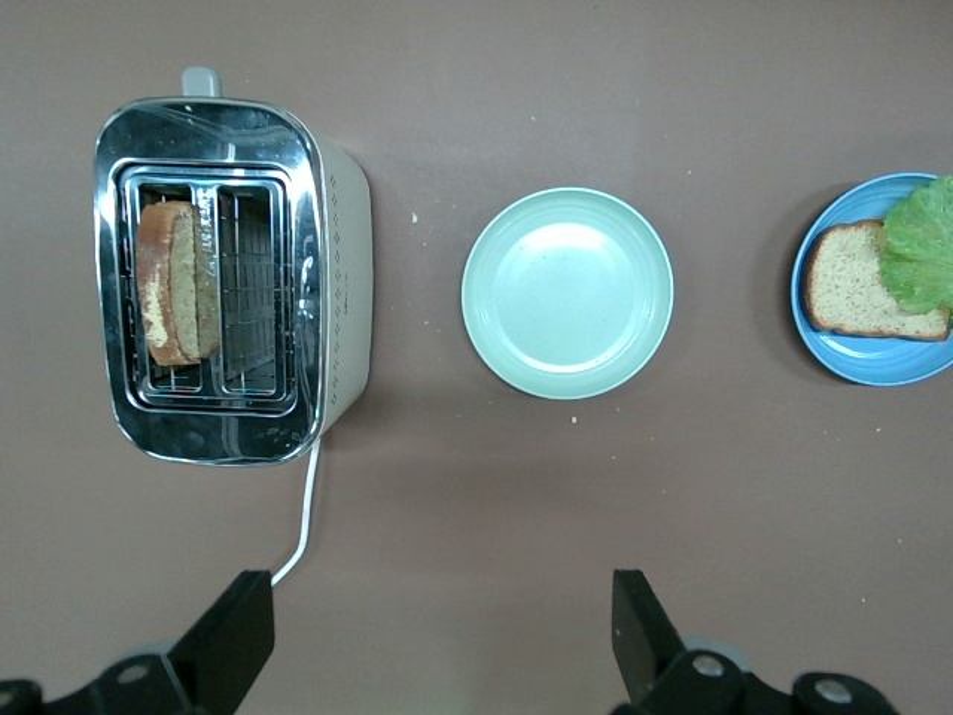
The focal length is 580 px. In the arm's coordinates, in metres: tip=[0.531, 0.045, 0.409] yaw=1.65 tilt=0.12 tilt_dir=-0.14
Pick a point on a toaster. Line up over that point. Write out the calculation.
Toaster: pixel (279, 200)
Spot straight below the gripper: (481, 344)
Gap right in the image ≈ -0.126 m
Gap up in the image ≈ 0.125 m
Image right, in the arm's axes = (cos(yaw), sin(yaw)) = (cos(1.65), sin(1.65)) = (-0.079, 0.997)
Image up, in the arm's axes = (-sin(yaw), cos(yaw)) = (-0.997, -0.079)
Move = gap right * image right + gap up * image up = -0.126 * (-0.079, 0.997) + 0.125 * (-0.997, -0.079) = (-0.115, -0.135) m
Target = tip + move = (0.531, 0.045) + (-0.115, -0.135) = (0.416, -0.090) m
Length of the move = sqrt((-0.115)^2 + (-0.135)^2) = 0.177 m
Already lined up (within 0.02 m)? 0.177 >= 0.02, so no
